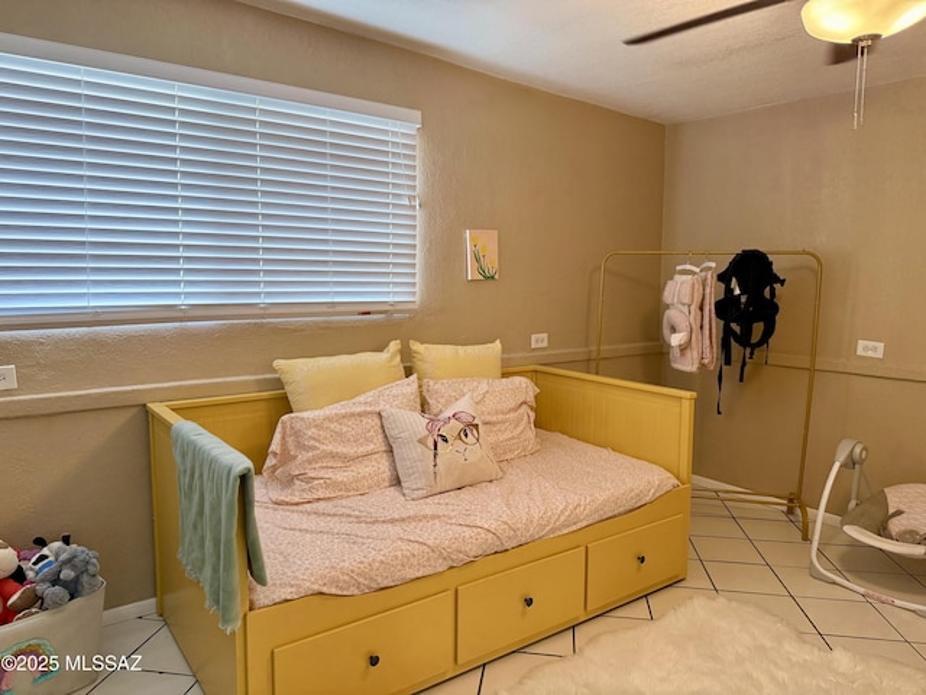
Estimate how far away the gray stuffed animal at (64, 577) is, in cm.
204.1
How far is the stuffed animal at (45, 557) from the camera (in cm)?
209.6
